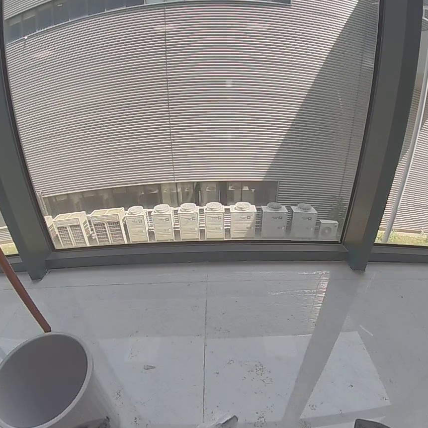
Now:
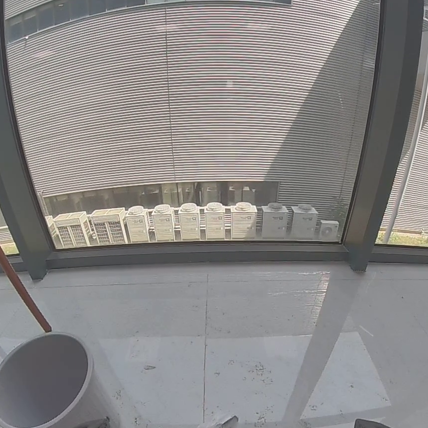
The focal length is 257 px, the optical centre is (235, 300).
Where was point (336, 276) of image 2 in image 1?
[335, 275]
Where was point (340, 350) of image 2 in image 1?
[340, 349]
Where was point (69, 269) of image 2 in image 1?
[68, 269]
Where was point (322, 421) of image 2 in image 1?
[322, 420]
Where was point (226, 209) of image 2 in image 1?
[226, 208]
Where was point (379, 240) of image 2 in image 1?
[378, 239]
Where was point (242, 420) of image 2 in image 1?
[241, 420]
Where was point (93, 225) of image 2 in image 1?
[93, 226]
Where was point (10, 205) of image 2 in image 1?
[9, 205]
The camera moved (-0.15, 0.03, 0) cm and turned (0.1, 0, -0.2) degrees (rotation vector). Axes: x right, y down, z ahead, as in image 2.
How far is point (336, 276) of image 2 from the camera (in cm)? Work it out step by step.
In image 1: (335, 275)
Lens distortion: small
With the camera's turn undone = (335, 275) rotated by (-0.1, 0, 0.2) degrees = (335, 276)
Disparity in x = 335 - 336 = -1 px, too small to triangulate
Depth by eye ≈ 106.6 cm
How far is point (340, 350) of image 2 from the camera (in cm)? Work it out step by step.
In image 1: (340, 349)
Lens distortion: too large to triangulate
Depth by eye ≈ 77.1 cm
